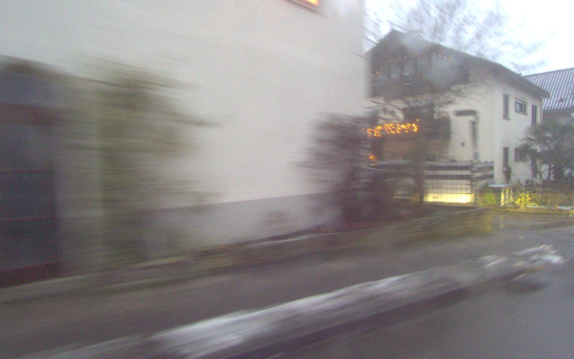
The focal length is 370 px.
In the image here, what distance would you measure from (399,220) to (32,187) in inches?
261

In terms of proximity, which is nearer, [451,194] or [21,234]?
[21,234]

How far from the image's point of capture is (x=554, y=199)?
60.7ft

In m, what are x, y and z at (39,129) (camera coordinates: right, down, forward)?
(-3.00, -0.59, 4.48)

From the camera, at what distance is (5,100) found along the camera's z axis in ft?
14.0

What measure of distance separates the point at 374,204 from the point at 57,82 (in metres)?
6.21

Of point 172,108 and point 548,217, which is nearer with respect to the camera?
point 172,108

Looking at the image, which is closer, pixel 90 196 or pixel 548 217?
pixel 90 196

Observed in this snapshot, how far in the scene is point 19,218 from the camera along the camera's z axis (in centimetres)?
435

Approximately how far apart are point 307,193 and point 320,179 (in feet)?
1.26

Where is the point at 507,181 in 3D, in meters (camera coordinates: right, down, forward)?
(10.82, 0.11, 18.45)

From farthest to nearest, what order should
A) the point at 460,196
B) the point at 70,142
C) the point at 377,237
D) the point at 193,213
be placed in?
the point at 460,196
the point at 377,237
the point at 193,213
the point at 70,142

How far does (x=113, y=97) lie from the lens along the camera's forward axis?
455cm

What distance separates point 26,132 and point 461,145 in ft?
66.6

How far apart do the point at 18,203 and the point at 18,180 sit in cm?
27

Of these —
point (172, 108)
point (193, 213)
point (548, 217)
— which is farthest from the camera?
point (548, 217)

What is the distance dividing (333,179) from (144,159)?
434 centimetres

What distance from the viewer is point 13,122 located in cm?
430

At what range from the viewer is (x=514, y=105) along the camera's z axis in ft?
69.5

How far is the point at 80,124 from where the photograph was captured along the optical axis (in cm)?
458

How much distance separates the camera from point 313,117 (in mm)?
7795

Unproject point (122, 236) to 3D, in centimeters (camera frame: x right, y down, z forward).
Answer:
(-212, 70, 476)

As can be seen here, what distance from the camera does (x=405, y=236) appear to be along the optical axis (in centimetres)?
811
